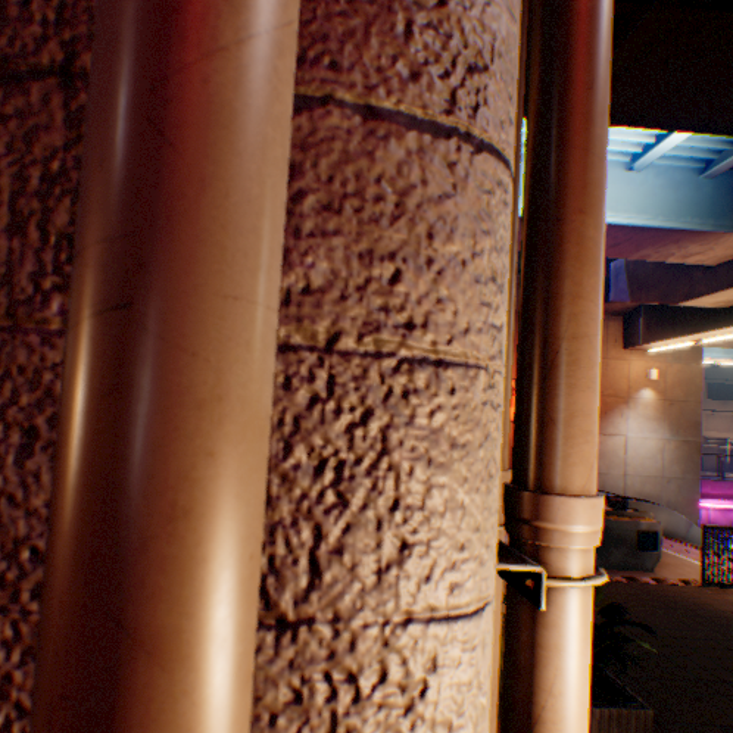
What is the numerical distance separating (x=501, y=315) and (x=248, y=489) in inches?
24.8

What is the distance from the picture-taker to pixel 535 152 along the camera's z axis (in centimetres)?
134

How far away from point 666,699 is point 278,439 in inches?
270

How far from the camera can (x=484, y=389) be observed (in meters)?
0.84

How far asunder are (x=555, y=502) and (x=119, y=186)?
1.14m

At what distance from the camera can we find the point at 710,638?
7230 millimetres

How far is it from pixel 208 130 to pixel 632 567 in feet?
41.1

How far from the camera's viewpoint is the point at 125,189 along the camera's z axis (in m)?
0.37

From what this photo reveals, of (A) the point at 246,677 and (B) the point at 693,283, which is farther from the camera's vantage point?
(B) the point at 693,283

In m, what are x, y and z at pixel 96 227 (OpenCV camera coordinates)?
(-0.22, -0.11, 0.37)

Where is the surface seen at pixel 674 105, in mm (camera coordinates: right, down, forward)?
(4360, -3710, 7379)

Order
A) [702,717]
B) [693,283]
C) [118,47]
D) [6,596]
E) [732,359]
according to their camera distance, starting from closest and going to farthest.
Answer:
1. [118,47]
2. [6,596]
3. [702,717]
4. [693,283]
5. [732,359]

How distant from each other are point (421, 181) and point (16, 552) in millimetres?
833

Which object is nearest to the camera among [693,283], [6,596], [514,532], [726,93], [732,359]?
[6,596]

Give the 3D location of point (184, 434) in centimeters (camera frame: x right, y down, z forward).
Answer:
(-14, 5, 36)

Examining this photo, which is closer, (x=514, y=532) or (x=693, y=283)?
(x=514, y=532)

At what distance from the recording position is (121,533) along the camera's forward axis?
34 centimetres

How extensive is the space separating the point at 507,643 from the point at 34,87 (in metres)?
1.53

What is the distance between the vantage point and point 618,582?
9545 mm

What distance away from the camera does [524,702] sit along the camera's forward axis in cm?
116

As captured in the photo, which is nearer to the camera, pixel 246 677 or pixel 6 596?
pixel 246 677

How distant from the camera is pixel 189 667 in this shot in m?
0.35

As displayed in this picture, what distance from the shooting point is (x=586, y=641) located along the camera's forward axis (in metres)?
1.17
